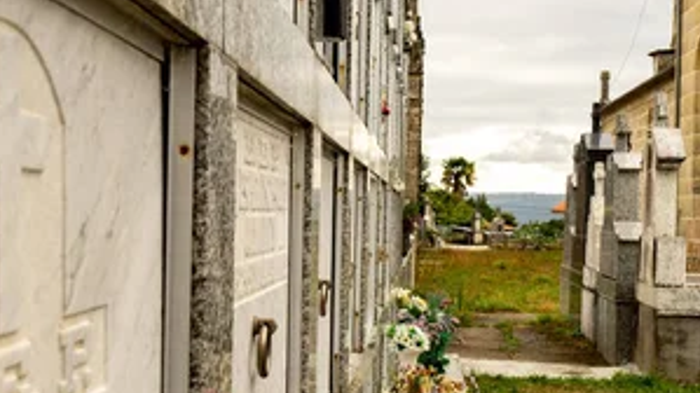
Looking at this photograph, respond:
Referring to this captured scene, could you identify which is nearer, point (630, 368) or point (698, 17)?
point (630, 368)

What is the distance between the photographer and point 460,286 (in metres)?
23.4

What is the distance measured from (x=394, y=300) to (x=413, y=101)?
42.1 ft

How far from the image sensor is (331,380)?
5.45m

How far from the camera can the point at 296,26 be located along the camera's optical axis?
133 inches

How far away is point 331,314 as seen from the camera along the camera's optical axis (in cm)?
529

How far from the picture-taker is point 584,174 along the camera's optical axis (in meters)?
19.1

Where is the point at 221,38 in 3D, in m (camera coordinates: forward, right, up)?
(2.06, -0.24, 0.30)

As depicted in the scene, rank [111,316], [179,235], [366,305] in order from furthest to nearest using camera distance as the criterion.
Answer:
[366,305] > [179,235] > [111,316]

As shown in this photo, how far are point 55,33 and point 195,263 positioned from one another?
675 millimetres

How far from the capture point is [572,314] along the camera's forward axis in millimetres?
18934

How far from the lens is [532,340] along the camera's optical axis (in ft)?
54.1

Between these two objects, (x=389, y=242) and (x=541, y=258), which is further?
(x=541, y=258)

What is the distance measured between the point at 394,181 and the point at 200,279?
38.4 feet

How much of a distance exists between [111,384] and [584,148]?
18081 millimetres

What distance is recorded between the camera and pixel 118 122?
1616mm

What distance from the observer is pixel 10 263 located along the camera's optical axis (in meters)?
1.20

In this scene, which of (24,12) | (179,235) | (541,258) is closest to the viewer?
(24,12)

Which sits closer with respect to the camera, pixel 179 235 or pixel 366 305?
pixel 179 235

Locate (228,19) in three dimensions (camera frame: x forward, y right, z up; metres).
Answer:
(2.14, -0.24, 0.35)

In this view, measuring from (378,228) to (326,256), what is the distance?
4082 millimetres

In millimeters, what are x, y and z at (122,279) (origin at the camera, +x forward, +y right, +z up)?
(1644, -346, -127)

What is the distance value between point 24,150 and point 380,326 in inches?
323
